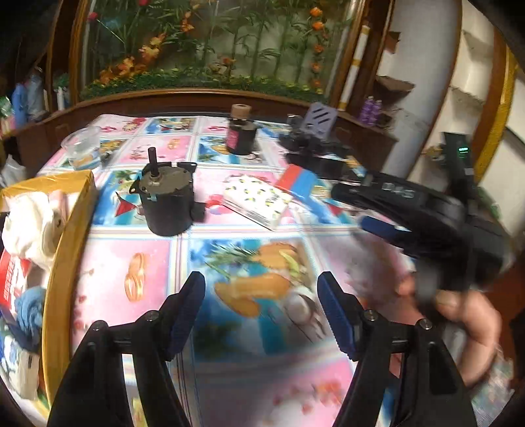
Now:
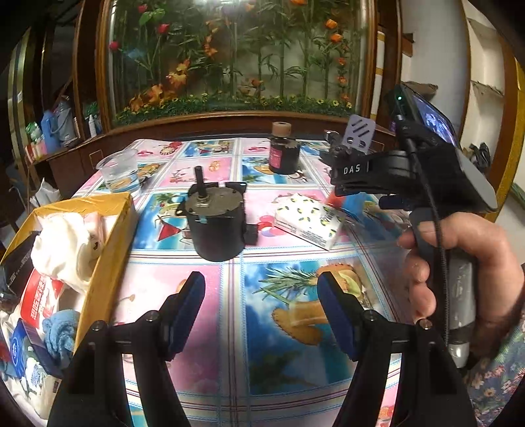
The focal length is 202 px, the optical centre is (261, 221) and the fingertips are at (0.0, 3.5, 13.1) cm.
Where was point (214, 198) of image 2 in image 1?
[165, 177]
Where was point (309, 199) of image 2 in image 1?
[257, 180]
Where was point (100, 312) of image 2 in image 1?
[63, 287]
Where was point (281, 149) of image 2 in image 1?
[238, 131]
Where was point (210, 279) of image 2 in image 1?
[159, 253]
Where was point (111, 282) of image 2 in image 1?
[73, 258]
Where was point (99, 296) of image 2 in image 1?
[62, 272]
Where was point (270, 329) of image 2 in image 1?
[213, 301]
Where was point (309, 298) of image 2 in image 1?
[249, 273]
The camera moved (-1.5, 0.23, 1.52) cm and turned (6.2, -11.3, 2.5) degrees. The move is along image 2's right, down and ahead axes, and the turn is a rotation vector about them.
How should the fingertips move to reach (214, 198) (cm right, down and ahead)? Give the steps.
Same point in image 1: (165, 177)
Lens distortion: too large to triangulate
Depth by eye ≈ 19.0 cm
Right of the camera = (x − centre x) × depth ÷ focal length = (214 − 261) × 19.0 ÷ 202 = -4.4 cm
Down from the camera = (y − centre y) × depth ÷ focal length = (198 − 221) × 19.0 ÷ 202 = -2.2 cm
From the fingertips = (right, down, depth) − fingertips = (-4.4, -2.2, 19.0) − (0.0, 3.5, 13.1) = (-4.4, -5.7, 5.9) cm
If I closed now, would that point be between the fingertips? no
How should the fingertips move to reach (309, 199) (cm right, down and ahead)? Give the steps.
Same point in image 1: (257, 180)
Lens distortion: too large to triangulate
Depth by eye ≈ 24.9 cm
Right of the camera = (x − centre x) × depth ÷ focal length = (309 − 261) × 24.9 ÷ 202 = 5.9 cm
Down from the camera = (y − centre y) × depth ÷ focal length = (199 − 221) × 24.9 ÷ 202 = -2.7 cm
From the fingertips = (right, down, depth) − fingertips = (5.9, -2.7, 24.9) − (0.0, 3.5, 13.1) = (5.9, -6.2, 11.8) cm
If I closed now, would that point be between the fingertips? no
